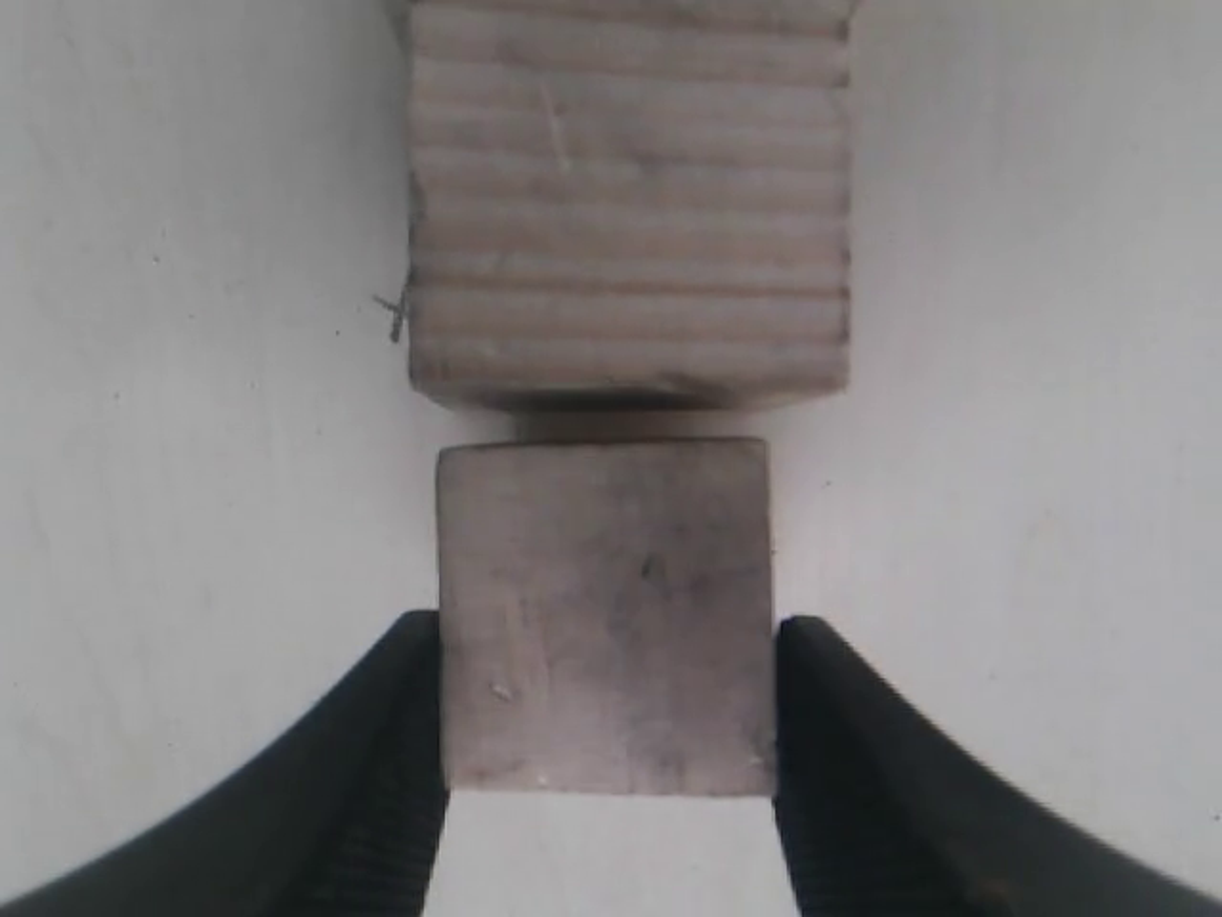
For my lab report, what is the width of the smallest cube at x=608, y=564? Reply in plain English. The smallest cube at x=608, y=564 is roughly 3.8 centimetres across.
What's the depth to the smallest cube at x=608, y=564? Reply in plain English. The distance from the camera to the smallest cube at x=608, y=564 is 10.9 centimetres.
